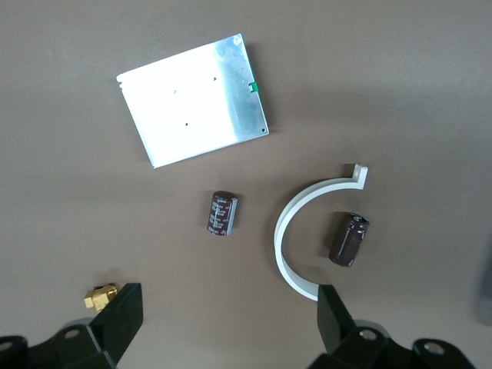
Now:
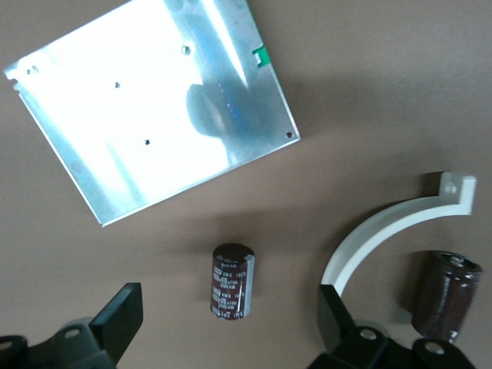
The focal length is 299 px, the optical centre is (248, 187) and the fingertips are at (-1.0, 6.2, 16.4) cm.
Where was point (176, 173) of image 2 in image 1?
[199, 143]
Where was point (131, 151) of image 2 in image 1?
[177, 128]
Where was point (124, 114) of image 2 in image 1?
[175, 108]
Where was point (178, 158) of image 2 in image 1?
[202, 135]
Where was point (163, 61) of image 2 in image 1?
[201, 83]
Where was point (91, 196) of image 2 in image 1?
[150, 151]
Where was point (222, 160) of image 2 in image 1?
[225, 139]
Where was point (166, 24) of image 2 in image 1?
[206, 64]
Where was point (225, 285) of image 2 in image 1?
[218, 213]
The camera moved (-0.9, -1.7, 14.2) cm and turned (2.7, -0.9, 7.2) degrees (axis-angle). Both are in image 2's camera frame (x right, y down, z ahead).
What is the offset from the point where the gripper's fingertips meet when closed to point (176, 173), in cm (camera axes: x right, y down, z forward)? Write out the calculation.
In image 1: (199, 143)
Lens distortion: small
Without the rotation = (199, 143) rotated by (-2.7, 0.9, -7.2) degrees = (200, 163)
Shift in x = 200 - 176 = 24 px
Pixels from centre = 200 - 248 = -48 px
Depth = (focal length × move right - pixels from centre × move ahead) / shift = (299 × (-0.9) - (-48) × 14.2) / 24 = (-269.1 - (-681.6)) / 24 = 412.5 / 24 = 17.2 cm
Right of the camera = (x - centre x) × depth / focal length = (176 - 248) × 17.2 / 299 = -4.1 cm
Down from the camera = (y - centre y) × depth / focal length = (173 - 187) × 17.2 / 299 = -0.8 cm
From the fingertips = (right, down, depth) - fingertips = (-4.1, -0.8, 17.2) - (-1.0, 6.2, 16.4) = (-3.1, -7.0, 0.8) cm
Between the fingers? no
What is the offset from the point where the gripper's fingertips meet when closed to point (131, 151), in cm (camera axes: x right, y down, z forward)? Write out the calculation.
In image 1: (177, 128)
Lens distortion: small
Without the rotation = (177, 128) rotated by (-2.7, 0.9, -7.2) degrees = (177, 152)
Shift in x = 177 - 131 = 46 px
Pixels from centre = 177 - 248 = -71 px
Depth = (focal length × move right - pixels from centre × move ahead) / shift = (299 × (-0.9) - (-71) × 14.2) / 46 = (-269.1 - (-1008.2)) / 46 = 739.1 / 46 = 16.1 cm
Right of the camera = (x - centre x) × depth / focal length = (131 - 248) × 16.1 / 299 = -6.3 cm
Down from the camera = (y - centre y) × depth / focal length = (151 - 187) × 16.1 / 299 = -1.9 cm
From the fingertips = (right, down, depth) - fingertips = (-6.3, -1.9, 16.1) - (-1.0, 6.2, 16.4) = (-5.3, -8.1, -0.3) cm
Between the fingers? no
